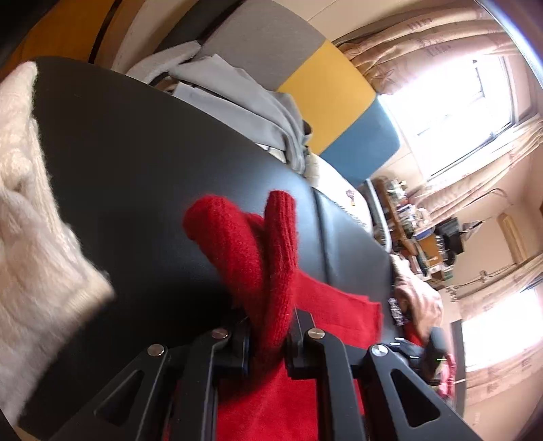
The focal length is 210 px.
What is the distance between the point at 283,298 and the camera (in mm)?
92

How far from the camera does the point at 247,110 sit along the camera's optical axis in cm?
55.8

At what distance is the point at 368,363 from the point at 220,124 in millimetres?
432

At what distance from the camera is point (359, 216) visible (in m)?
0.930

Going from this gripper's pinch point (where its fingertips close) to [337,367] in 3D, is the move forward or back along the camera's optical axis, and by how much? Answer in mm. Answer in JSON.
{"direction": "back", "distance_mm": 71}

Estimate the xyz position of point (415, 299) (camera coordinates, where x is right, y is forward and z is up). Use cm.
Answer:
(54.0, 59.6, -23.6)

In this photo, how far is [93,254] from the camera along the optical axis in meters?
0.151

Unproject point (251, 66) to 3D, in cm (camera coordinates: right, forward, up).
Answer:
(-6.2, 63.4, 67.8)

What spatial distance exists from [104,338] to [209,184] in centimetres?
24.3

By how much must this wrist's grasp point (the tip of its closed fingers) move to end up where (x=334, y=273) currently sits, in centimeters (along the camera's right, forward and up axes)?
(14.2, 28.8, -4.6)

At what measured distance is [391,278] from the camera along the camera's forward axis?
0.689 m

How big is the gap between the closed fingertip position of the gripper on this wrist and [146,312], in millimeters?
130

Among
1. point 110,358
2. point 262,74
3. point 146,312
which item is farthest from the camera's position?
point 262,74

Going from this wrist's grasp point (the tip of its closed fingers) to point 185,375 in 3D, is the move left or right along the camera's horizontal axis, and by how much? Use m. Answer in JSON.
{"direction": "left", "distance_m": 0.028}

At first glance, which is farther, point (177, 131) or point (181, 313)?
point (177, 131)

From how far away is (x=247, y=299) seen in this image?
0.097m

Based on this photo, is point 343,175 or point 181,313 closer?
point 181,313

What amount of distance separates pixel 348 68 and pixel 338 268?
88.6 cm

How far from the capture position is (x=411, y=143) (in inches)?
47.06

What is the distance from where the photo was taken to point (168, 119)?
28.4cm

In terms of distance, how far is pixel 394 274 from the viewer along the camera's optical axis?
2.355ft

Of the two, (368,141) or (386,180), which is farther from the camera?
(386,180)

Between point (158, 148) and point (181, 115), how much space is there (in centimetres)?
10.5

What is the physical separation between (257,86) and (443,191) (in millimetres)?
1735

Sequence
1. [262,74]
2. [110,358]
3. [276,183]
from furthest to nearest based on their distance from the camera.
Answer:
[262,74] > [276,183] > [110,358]

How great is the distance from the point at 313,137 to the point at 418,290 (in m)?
0.820

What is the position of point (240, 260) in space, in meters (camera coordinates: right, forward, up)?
(-0.014, 0.103, -0.013)
